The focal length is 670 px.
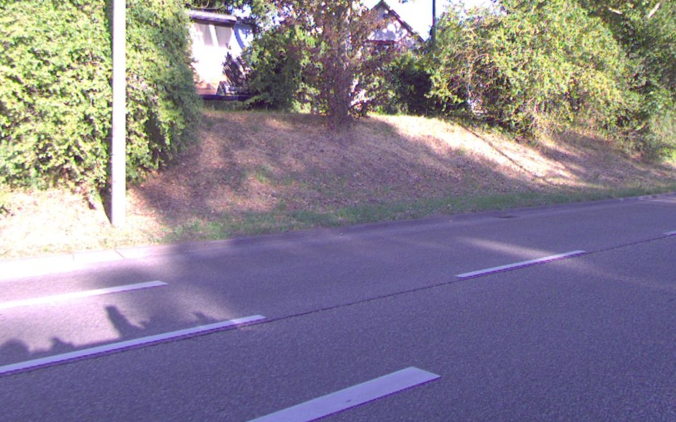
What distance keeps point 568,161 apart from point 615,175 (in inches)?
62.5

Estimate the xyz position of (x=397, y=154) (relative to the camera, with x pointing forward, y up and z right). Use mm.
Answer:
(19172, 1578, 1699)

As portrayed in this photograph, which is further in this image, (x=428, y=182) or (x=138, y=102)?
(x=428, y=182)

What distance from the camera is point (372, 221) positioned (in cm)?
1242

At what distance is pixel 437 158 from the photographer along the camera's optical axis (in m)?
20.2

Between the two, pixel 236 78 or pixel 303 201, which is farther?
pixel 236 78

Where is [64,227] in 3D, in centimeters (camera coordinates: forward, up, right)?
(985, -24, -410)

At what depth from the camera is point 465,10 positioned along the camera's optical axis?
906 inches

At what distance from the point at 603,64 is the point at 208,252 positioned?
19326mm

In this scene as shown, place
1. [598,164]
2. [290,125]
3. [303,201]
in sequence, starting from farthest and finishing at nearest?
[598,164] > [290,125] > [303,201]

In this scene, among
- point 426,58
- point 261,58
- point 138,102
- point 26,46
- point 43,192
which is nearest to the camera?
point 26,46

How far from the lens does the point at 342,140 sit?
18703 millimetres

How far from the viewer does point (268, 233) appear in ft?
35.3

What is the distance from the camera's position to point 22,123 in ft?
32.3

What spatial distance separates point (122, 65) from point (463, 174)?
11.6m

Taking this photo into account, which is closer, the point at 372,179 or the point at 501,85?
the point at 372,179

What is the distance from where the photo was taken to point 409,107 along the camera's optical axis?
2988 centimetres

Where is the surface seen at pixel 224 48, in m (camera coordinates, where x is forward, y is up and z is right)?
(23.10, 5.52, -4.01)

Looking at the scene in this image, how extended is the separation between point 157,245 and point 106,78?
10.4 feet

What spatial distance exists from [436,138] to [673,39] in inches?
624

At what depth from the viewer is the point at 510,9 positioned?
83.4 feet

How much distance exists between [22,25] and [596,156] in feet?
72.4

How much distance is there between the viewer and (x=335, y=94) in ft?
60.1
